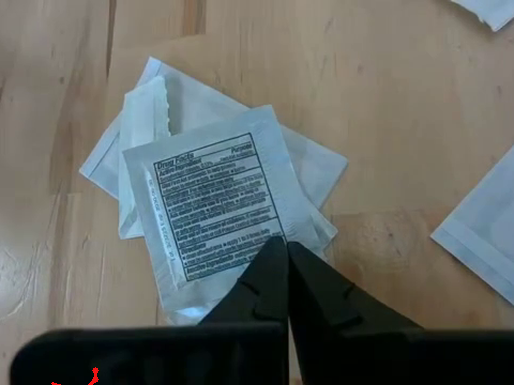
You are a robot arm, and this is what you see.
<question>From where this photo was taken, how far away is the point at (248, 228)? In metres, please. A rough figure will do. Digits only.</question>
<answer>0.11</answer>
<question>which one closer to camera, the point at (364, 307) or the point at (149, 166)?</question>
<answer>point at (364, 307)</answer>
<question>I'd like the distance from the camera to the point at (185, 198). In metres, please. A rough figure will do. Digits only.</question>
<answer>0.12</answer>
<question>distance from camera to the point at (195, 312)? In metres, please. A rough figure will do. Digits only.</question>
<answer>0.11</answer>
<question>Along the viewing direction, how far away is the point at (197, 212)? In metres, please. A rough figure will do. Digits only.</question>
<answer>0.11</answer>
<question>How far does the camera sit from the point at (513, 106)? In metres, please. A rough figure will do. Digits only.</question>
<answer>0.11</answer>
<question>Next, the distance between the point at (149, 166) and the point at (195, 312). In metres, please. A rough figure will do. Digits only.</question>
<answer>0.05</answer>
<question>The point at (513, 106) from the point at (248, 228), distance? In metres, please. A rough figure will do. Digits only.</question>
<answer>0.10</answer>
